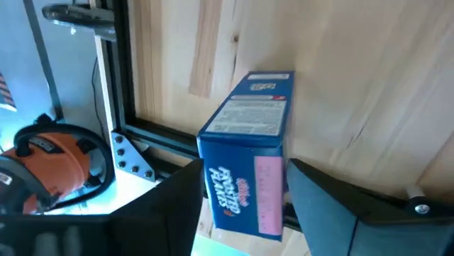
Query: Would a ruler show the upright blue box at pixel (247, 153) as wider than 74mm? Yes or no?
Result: no
